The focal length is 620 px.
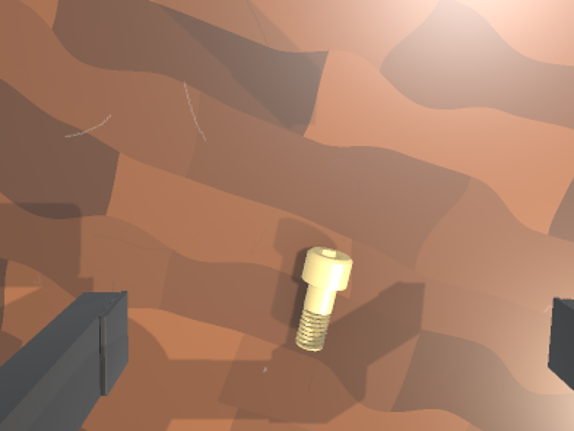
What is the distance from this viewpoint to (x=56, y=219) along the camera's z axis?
0.209 meters

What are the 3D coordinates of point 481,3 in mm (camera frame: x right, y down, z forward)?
(63, -69, 198)

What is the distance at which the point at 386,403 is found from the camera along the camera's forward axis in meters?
0.228

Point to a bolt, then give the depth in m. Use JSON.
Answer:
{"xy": [320, 294], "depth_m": 0.205}

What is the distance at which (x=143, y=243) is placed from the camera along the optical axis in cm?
21.2

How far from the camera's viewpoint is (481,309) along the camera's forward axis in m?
0.221

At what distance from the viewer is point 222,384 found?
22.4cm

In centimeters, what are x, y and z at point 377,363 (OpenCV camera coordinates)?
(3.3, 5.3, 22.4)

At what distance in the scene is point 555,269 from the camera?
0.219m

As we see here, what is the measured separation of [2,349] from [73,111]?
0.290 feet

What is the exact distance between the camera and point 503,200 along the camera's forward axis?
0.213 metres

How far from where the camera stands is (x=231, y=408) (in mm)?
226
